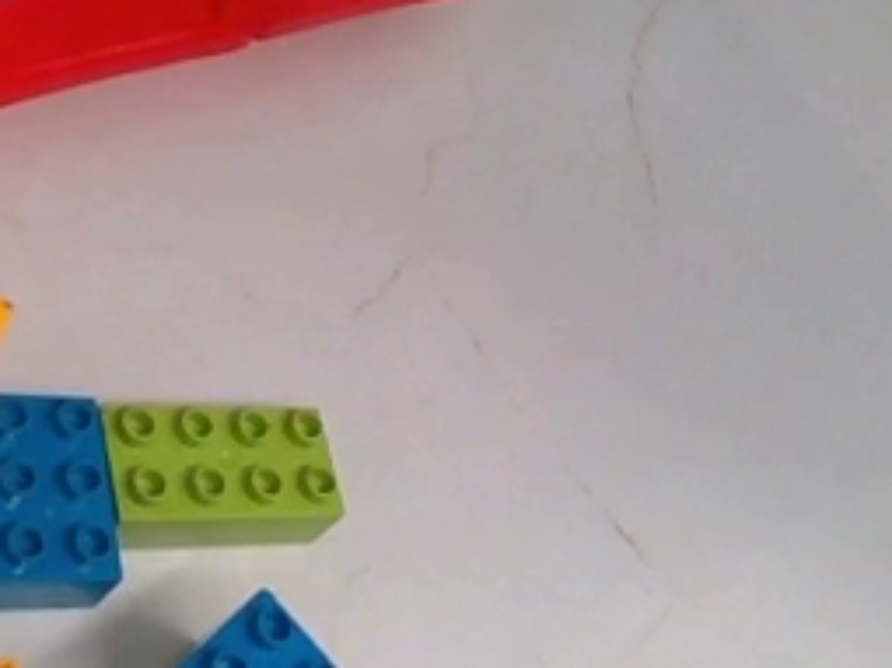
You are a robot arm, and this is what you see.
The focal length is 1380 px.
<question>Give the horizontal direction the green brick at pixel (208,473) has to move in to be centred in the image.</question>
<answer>right</answer>
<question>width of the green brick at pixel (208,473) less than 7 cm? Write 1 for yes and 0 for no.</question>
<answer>1</answer>
